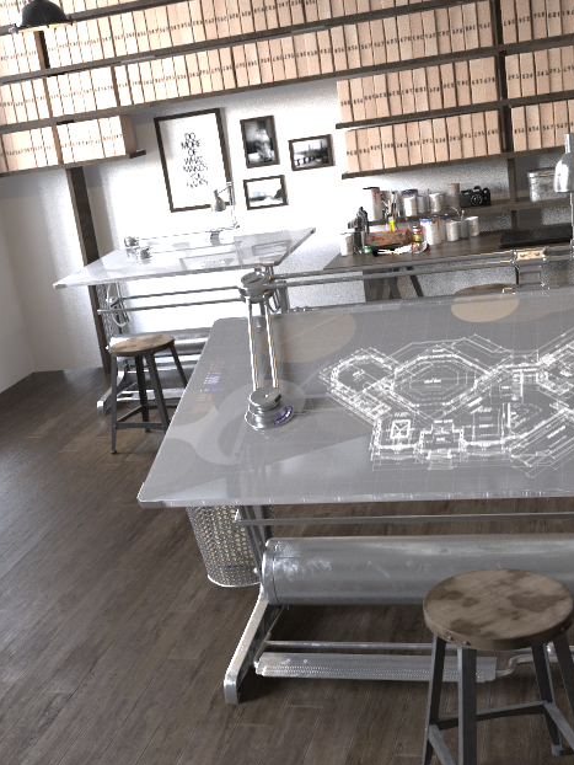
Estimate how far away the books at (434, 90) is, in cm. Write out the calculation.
Edges: (432, 65), (436, 109)
Real size ≈ 23.9 cm
Apparent size = √((436 - 432)² + (109 - 65)²) = 44 px
Focal length ≈ 1090 px
Depth = focal length · real size / apparent size = 1090 · 23.9 / 44 = 592.1 cm
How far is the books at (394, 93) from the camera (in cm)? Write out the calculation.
Edges: (393, 72), (395, 115)
Real size ≈ 23.6 cm
Apparent size = √((395 - 393)² + (115 - 72)²) = 43 px
Depth = focal length · real size / apparent size = 1090 · 23.6 / 43 = 598.2 cm
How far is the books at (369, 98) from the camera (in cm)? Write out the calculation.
Edges: (367, 76), (370, 118)
Real size ≈ 23.3 cm
Apparent size = √((370 - 367)² + (118 - 76)²) = 42 px
Depth = focal length · real size / apparent size = 1090 · 23.3 / 42 = 604.7 cm
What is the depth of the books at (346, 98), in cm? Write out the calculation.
Edges: (342, 80), (348, 122)
Real size ≈ 23.6 cm
Apparent size = √((348 - 342)² + (122 - 80)²) = 42 px
Depth = focal length · real size / apparent size = 1090 · 23.6 / 42 = 612.5 cm
